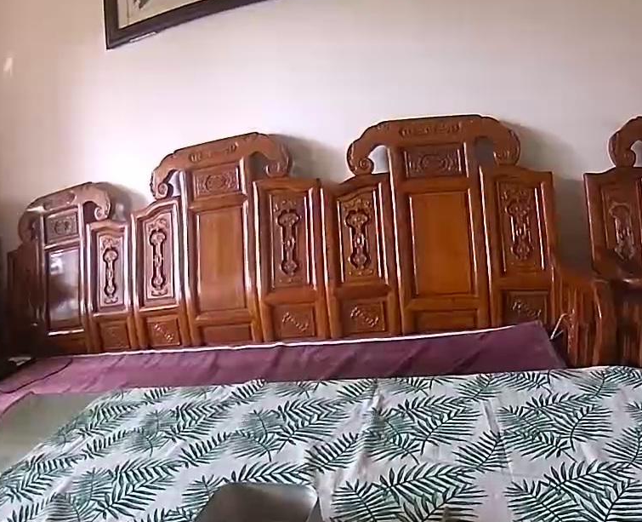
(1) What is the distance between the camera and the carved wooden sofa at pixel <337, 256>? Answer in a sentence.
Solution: The camera is 5.3 feet from the carved wooden sofa at pixel <337, 256>.
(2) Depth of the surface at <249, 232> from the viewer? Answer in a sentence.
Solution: That's 5.6 feet.
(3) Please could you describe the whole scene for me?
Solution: A long, glossy brown wooden seat with a tall, ornately carved back stands against a pale wall, with a purple cover on its seat. In front of it is a white cloth printed with green leaves, and a plain greyish object pokes in at the bottom edge. Part of a dark picture frame is visible at the top, and part of a similar carved wooden piece is at the right.
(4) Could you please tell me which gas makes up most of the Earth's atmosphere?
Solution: Nitrogen.
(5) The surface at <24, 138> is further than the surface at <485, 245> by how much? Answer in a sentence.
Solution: The surface at <24, 138> is farther by 1.6 feet.
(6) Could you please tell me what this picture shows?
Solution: It shows carved wooden seating against a pale wall, with a leaf-patterned cloth spread in the foreground.
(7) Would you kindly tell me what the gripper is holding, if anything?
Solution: Nothing that can be seen.
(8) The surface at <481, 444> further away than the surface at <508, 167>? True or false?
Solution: false
